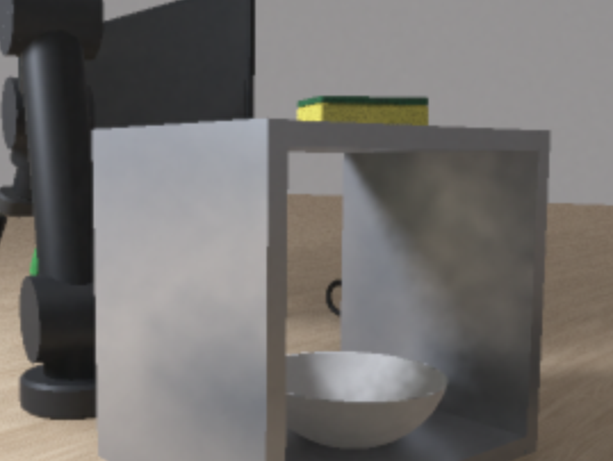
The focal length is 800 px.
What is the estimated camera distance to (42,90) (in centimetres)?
81.7

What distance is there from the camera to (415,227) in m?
0.802

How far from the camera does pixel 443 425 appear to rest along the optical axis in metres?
0.747

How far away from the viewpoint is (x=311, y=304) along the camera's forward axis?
1.453 meters

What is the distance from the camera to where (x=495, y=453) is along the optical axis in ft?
2.277

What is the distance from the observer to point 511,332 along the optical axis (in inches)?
28.76

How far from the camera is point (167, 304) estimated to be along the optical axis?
23.21 inches
